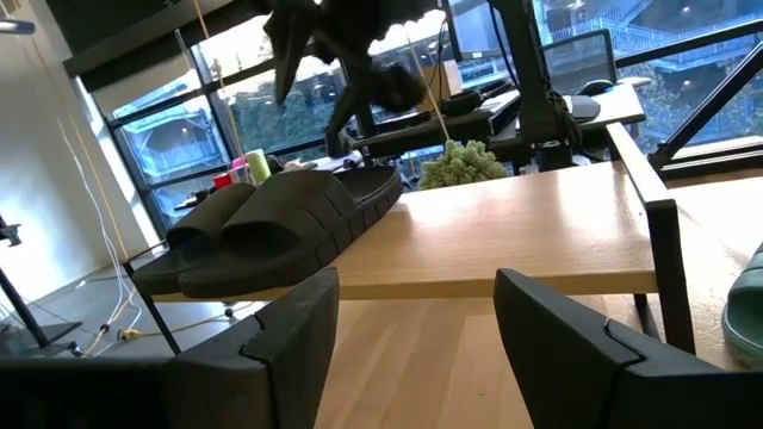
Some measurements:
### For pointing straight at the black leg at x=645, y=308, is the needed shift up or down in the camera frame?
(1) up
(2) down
2

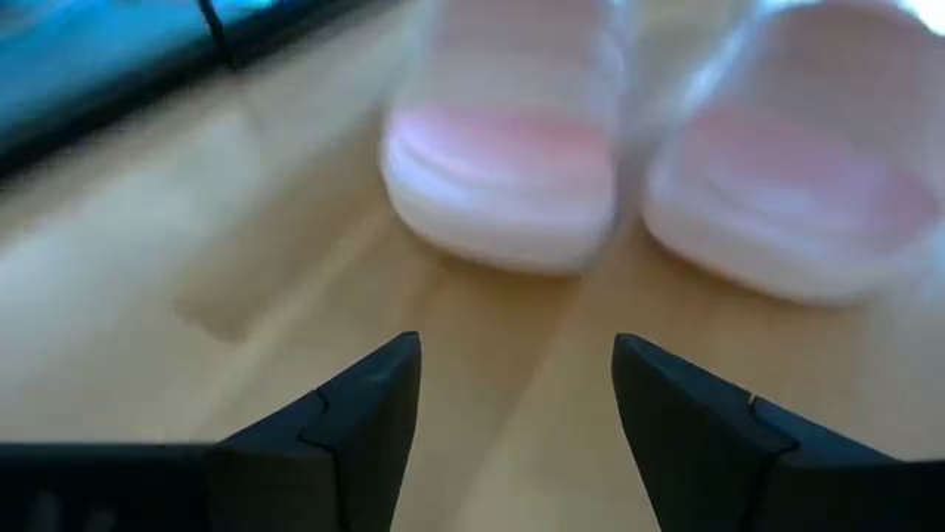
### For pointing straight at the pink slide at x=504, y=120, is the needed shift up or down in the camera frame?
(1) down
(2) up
2

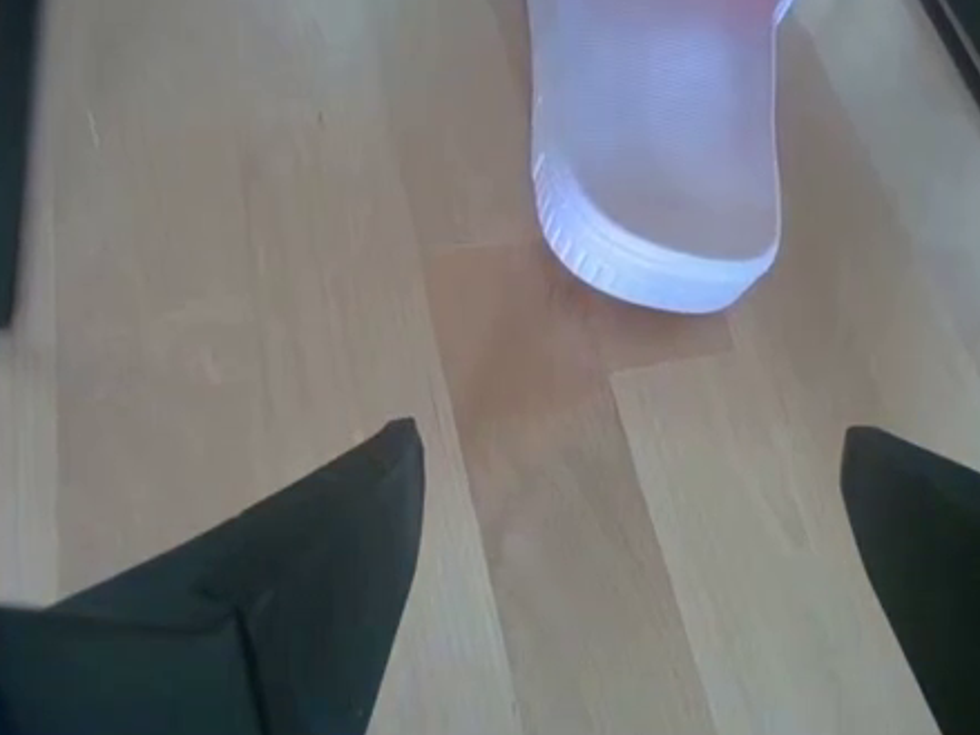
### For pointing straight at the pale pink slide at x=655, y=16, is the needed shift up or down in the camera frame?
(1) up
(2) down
1

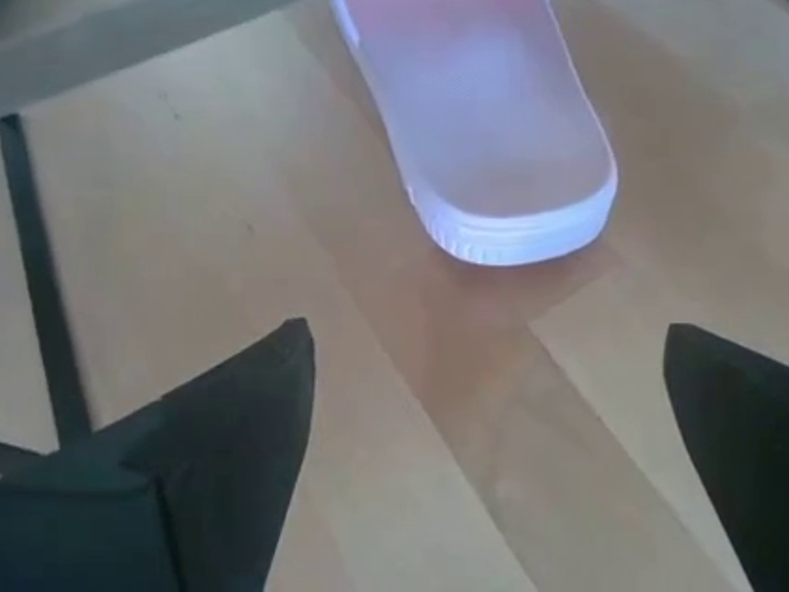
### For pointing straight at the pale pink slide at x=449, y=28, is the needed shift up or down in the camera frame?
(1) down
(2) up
2

